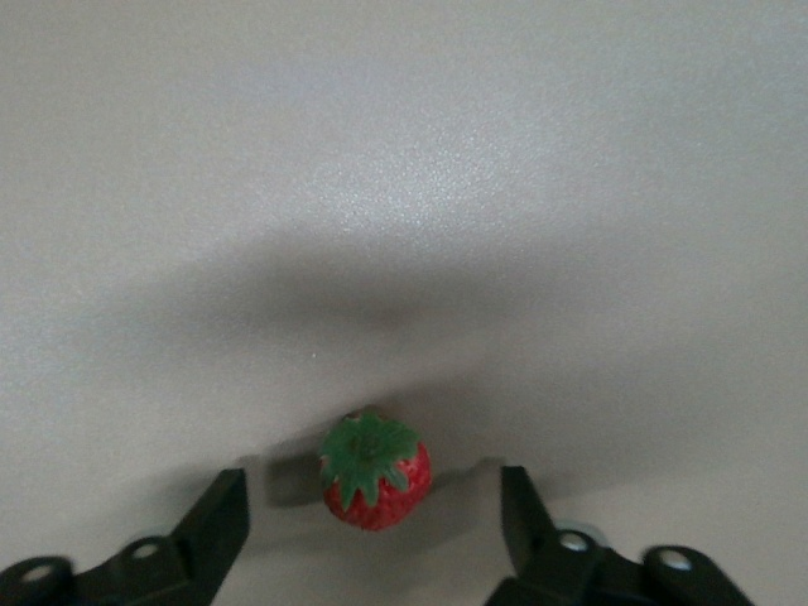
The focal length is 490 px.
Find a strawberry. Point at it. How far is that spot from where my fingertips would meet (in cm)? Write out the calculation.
Where the fingertips would meet: at (375, 482), depth ≈ 16.4 cm
Strawberry: at (374, 460), depth ≈ 13.9 cm
Forward = object depth − fingertip depth = 13.9 − 16.4 = -2.5 cm
Right of the fingertips ≈ 0.1 cm
Down from the fingertips ≈ -1.6 cm
Distance = √(forward² + right² + down²) = √((-2.5)² + 0.1² + (-1.6)²) = 3.0 cm
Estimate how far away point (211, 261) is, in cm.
14.3
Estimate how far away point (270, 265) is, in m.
0.144
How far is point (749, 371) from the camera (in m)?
0.150
